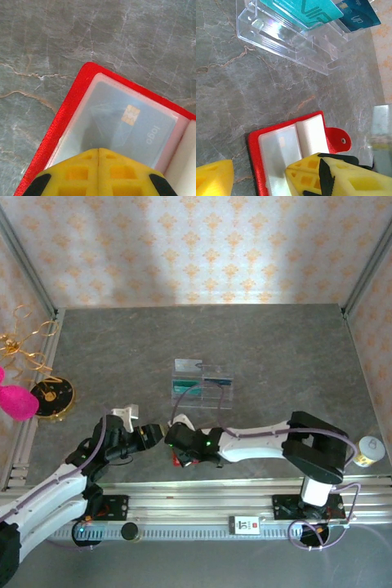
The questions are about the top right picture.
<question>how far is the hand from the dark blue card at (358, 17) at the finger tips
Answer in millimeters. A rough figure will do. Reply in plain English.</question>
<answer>Around 248 millimetres to the dark blue card at (358, 17).</answer>
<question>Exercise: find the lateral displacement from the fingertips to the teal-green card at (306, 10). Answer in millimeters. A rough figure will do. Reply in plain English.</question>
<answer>That's 33 millimetres right.</answer>
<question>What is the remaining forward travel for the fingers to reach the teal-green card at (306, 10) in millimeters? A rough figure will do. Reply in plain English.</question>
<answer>145 millimetres.</answer>
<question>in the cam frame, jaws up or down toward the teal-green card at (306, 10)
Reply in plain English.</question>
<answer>Nudge it up.</answer>
